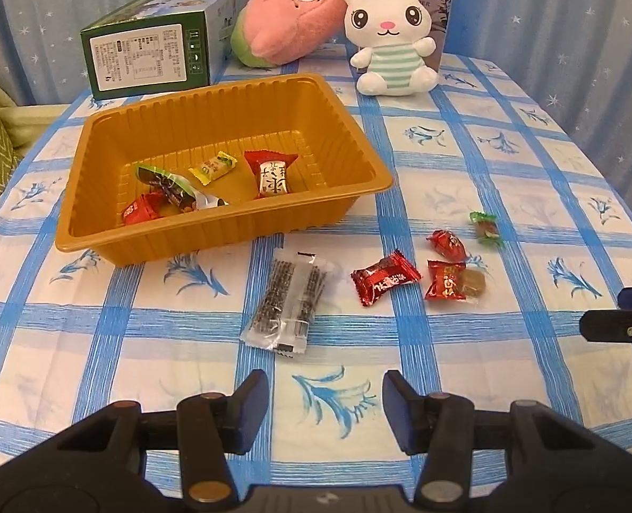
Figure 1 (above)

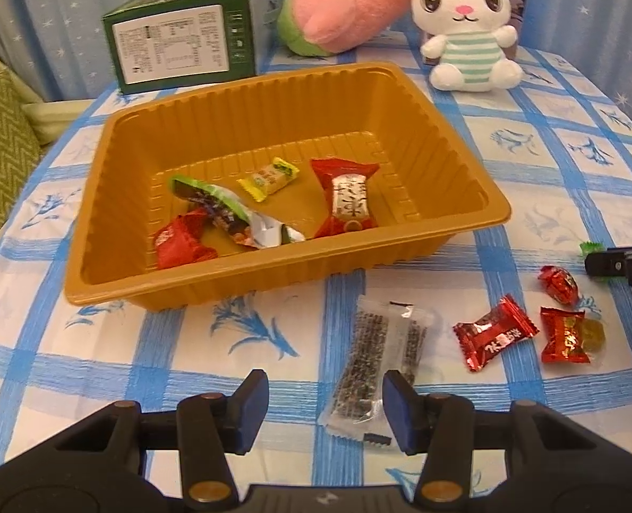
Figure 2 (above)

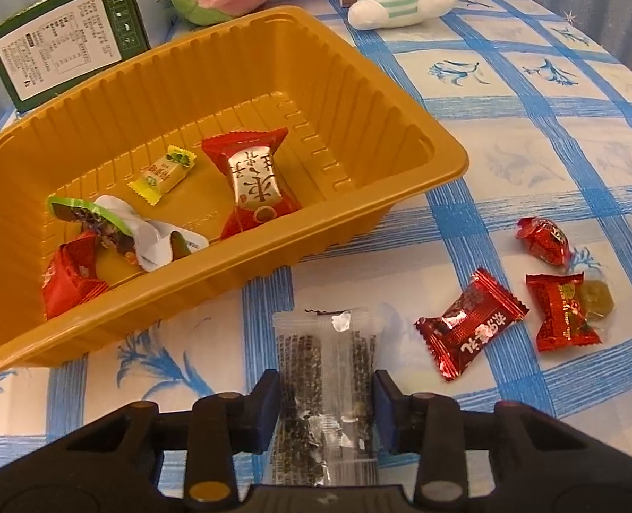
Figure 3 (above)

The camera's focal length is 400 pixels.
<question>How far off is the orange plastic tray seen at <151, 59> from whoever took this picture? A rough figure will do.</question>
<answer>25 cm</answer>
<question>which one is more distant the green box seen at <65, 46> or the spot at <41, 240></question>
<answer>the green box seen at <65, 46></answer>
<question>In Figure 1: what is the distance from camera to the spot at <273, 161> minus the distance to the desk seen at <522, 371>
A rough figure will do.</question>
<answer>9 cm</answer>
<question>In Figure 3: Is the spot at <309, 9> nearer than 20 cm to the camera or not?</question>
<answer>no</answer>
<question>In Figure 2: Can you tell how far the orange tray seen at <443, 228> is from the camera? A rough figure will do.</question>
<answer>22 cm</answer>
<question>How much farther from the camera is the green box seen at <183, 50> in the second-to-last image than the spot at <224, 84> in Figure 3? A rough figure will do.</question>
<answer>16 cm</answer>
